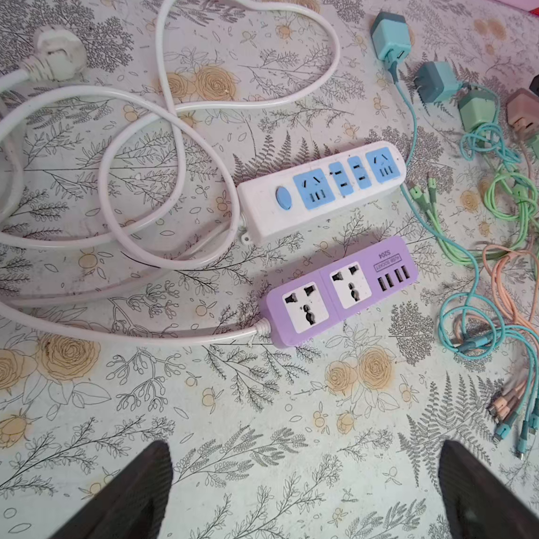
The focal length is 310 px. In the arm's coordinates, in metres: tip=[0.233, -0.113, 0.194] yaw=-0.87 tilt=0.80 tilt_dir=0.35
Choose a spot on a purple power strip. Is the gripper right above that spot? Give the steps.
Purple power strip: at (340, 290)
Where the gripper would land: (228, 405)
Gap right in the image ≈ 0.090 m
Gap up in the image ≈ 0.091 m
Image right, in the arm's axes = (cos(yaw), sin(yaw)) = (cos(-0.87), sin(-0.87)) = (0.645, -0.764)
Image up, in the arm's axes = (-sin(yaw), cos(yaw)) = (0.764, 0.645)
Move = gap right × image right + gap up × image up = 0.090 × (0.645, -0.764) + 0.091 × (0.764, 0.645) = (0.128, -0.010) m
Target = tip + move = (0.233, -0.113) + (0.128, -0.010) = (0.361, -0.123) m
Length of the move = √(0.128² + (-0.010)²) = 0.128 m
Lined up (within 0.02 m)? 0.128 ≥ 0.02, so no
